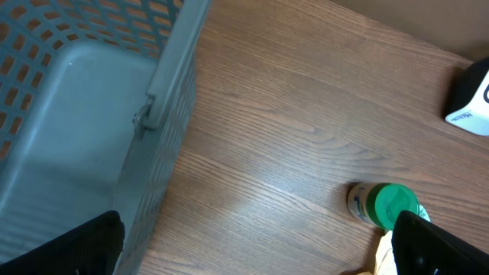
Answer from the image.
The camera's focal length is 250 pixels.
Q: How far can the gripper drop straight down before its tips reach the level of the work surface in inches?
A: 12.8 inches
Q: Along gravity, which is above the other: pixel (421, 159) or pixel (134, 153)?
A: pixel (134, 153)
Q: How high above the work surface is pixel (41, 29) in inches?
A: 3.5 inches
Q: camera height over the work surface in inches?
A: 16.7 inches
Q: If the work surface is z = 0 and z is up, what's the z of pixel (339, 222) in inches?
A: 0.0 inches
